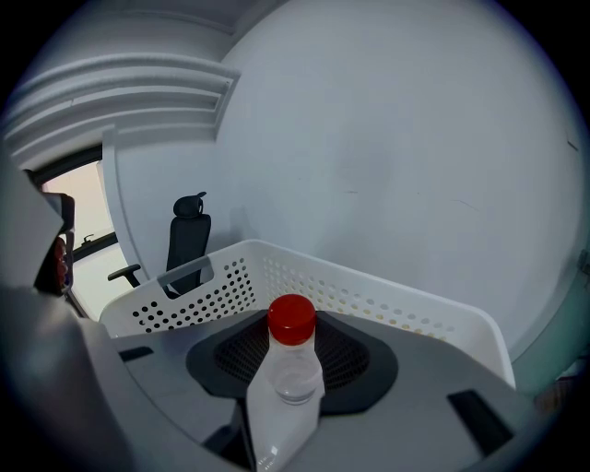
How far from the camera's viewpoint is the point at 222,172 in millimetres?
1166

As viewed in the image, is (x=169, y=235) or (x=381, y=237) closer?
(x=381, y=237)

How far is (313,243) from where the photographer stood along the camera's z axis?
2.533 ft

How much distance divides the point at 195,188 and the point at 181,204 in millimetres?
412

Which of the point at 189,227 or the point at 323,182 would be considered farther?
the point at 189,227

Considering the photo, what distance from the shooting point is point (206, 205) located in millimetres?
1246

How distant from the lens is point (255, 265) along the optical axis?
0.816ft

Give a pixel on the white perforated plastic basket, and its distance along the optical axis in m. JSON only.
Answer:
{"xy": [397, 300], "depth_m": 0.118}

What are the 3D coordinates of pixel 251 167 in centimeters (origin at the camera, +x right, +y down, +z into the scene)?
(-29.9, -52.5, 89.1)

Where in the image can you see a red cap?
[291, 320]

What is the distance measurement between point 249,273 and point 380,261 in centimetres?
56.8

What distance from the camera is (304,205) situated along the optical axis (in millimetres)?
728

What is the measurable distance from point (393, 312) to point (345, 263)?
1.899 ft

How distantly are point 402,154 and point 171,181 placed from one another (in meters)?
1.585

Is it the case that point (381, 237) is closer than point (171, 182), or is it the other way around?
point (381, 237)

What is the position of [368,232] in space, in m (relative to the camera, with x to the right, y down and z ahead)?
(0.324, -0.039, 0.562)

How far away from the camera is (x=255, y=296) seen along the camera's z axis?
263 millimetres

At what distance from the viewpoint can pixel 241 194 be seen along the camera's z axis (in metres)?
1.072

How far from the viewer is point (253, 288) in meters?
0.255
